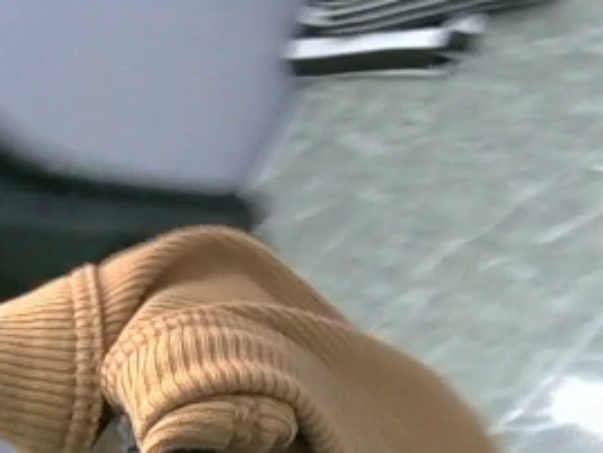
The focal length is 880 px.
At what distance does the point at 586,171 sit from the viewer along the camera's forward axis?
0.67 metres

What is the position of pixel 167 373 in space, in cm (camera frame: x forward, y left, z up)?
(12.8, 2.0, -2.2)

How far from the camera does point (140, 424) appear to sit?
12.5 cm

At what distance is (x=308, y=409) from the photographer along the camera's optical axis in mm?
134

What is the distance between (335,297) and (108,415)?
618 millimetres

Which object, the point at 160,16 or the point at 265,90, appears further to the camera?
the point at 265,90

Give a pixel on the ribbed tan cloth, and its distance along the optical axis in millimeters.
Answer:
[240, 377], 128 millimeters

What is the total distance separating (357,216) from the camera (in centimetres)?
78.3

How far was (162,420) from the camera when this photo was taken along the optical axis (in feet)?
0.41

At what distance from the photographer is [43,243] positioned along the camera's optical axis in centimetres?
25.9

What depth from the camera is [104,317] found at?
147mm

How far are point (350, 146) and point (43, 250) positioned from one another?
23.05 inches

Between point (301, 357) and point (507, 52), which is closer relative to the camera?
point (301, 357)

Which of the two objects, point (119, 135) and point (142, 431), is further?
point (119, 135)

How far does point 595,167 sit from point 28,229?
1.638 ft

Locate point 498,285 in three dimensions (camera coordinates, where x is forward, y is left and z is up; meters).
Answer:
(0.664, -0.142, -0.045)

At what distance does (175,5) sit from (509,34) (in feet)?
0.97

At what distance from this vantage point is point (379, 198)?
775 millimetres
